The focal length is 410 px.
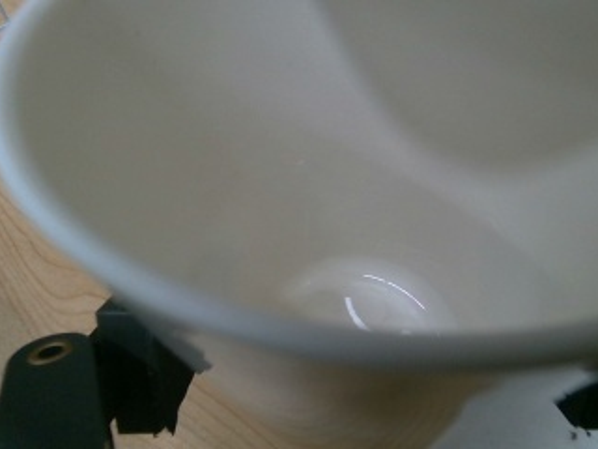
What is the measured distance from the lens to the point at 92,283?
0.570 feet

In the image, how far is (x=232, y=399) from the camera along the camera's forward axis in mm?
147

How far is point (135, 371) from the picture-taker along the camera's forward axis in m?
0.065

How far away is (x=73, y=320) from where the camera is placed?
6.45 inches

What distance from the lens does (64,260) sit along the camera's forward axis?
18.0cm

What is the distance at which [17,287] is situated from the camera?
17.2cm

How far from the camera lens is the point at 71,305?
0.168 meters

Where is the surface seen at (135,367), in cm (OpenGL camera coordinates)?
(-2.6, -2.2, -6.5)

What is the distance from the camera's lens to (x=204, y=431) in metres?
0.141

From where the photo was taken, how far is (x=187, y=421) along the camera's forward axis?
0.143 m
